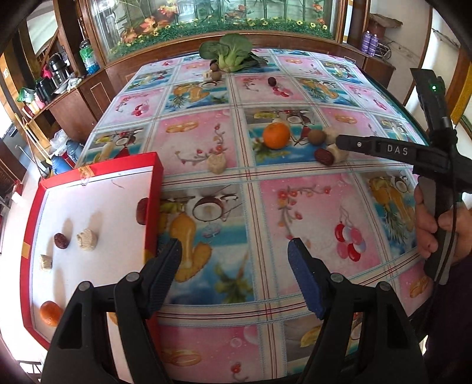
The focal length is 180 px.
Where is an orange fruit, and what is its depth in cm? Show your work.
Pixel: (276, 135)
Edges: (262, 135), (290, 135)
Apparent size = 290 - 262 = 28 px
Physical size ~ 3.4 cm
Depth = focal length * physical size / apparent size = 180 * 3.4 / 28 = 21.9 cm
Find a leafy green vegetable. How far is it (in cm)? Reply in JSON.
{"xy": [233, 53], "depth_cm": 31.8}
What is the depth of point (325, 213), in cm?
17.3
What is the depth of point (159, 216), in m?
0.180
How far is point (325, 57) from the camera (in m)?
0.415
